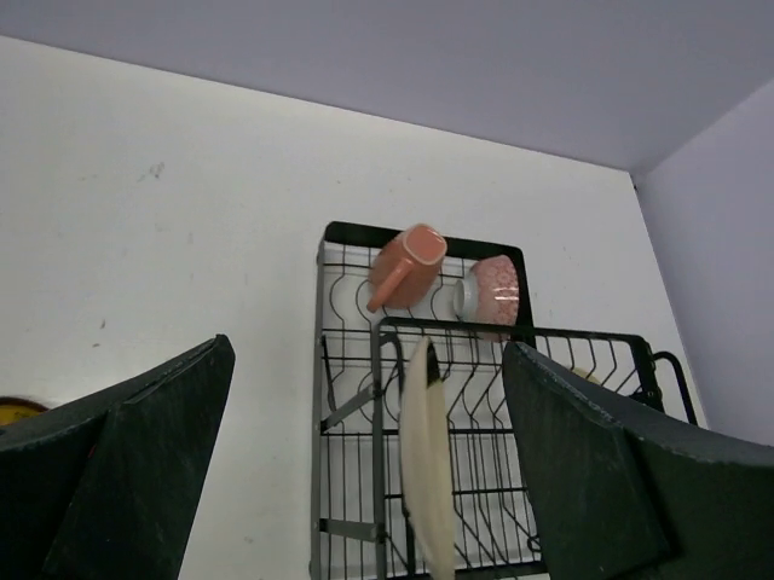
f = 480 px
Query: compared to the rack located at (x=360, y=526), is the mug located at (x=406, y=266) closer to or farther from the camera?
(A) farther (B) closer
Result: (A)
Query: Relative to the photo, should the rack located at (x=360, y=526) be pushed down or up so it arrives at the mug?
(A) up (B) down
Result: (A)
Query: Does the mug have to be shifted right or left in the frame to come in line with the gripper?
(A) right (B) left
Result: (B)
